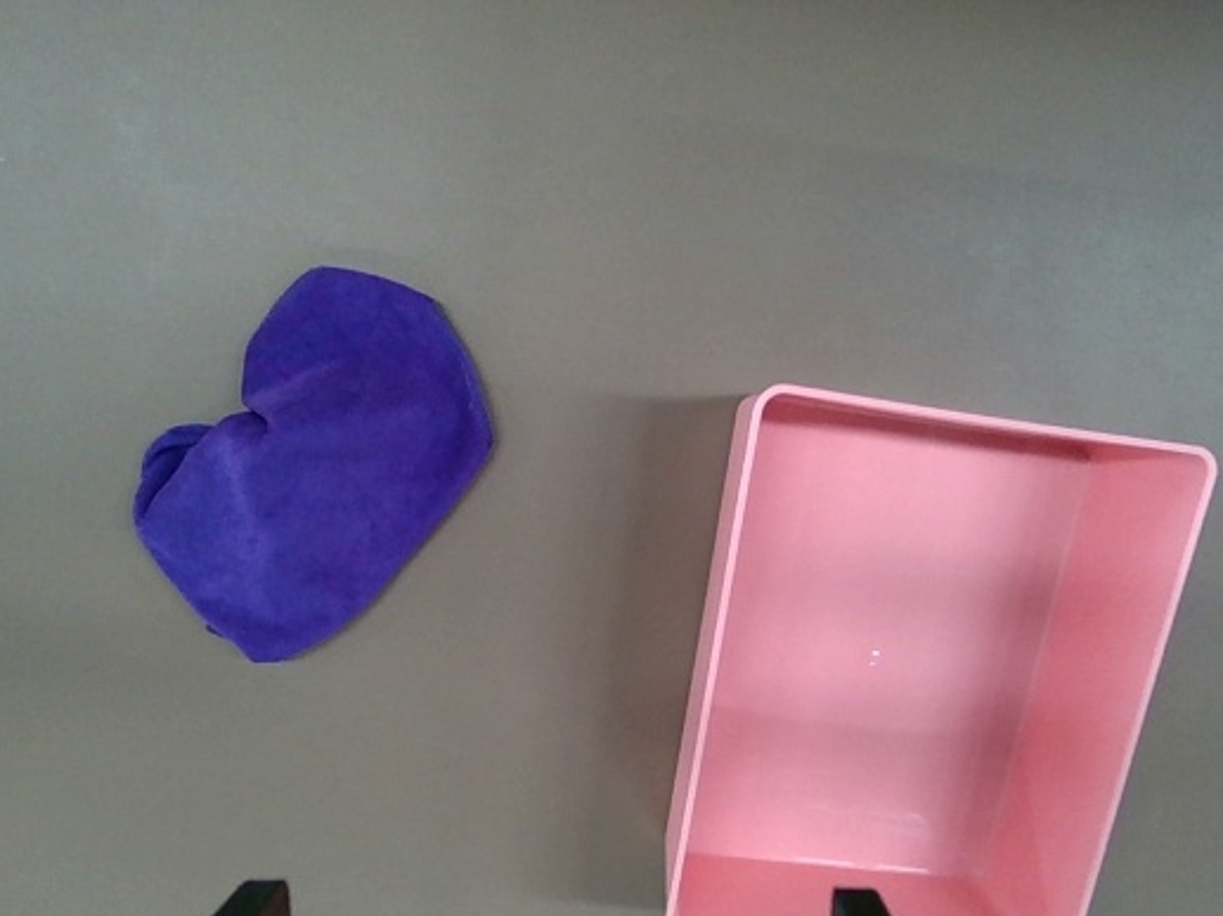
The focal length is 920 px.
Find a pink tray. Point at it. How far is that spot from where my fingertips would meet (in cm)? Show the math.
Where the fingertips would meet: pixel (570, 905), depth ≈ 16.4 cm
Pink tray: pixel (942, 604), depth ≈ 57.3 cm
Ahead = object depth - fingertip depth = 57.3 - 16.4 = 40.9 cm
Right of the fingertips ≈ 20.6 cm
Down from the fingertips ≈ -3.9 cm
Total distance = √(ahead² + right² + down²) = √(40.9² + 20.6² + (-3.9)²) = 46.0 cm
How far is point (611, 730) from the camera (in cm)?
58.6
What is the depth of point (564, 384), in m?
0.533
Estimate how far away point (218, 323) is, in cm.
51.6
